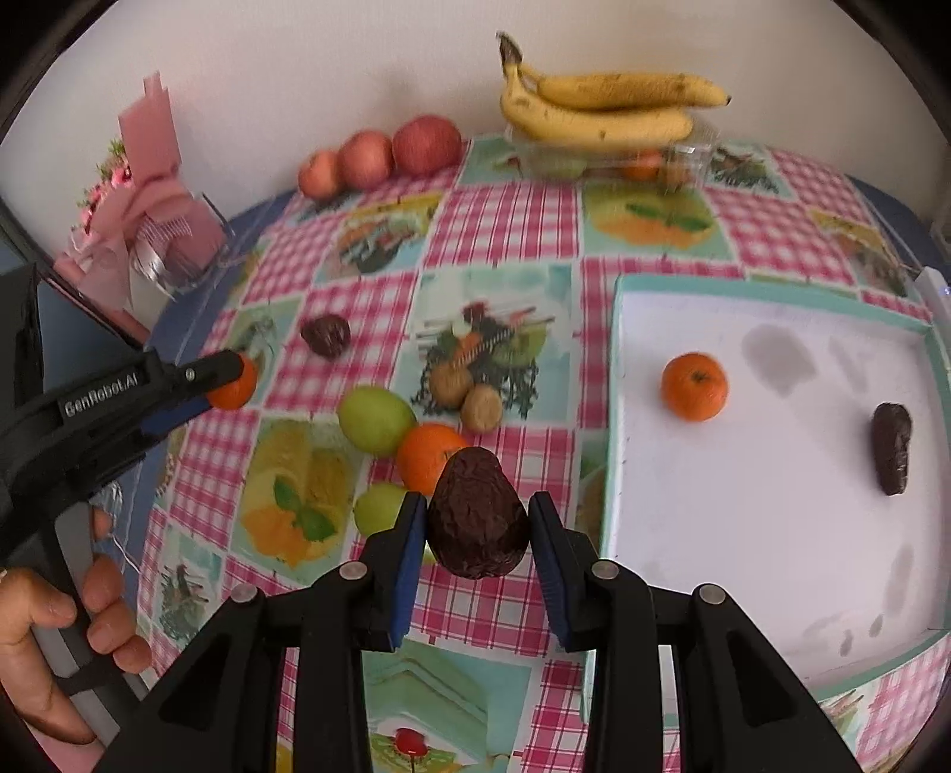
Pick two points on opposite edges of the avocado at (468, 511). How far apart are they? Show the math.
Physical size ≈ 4.3 cm
Edges: (444, 464), (502, 576)
Size in pixels = √((502 - 444)² + (576 - 464)²) = 126 px
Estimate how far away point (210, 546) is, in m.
0.235
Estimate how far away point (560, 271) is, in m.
0.237
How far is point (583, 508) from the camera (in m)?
0.179
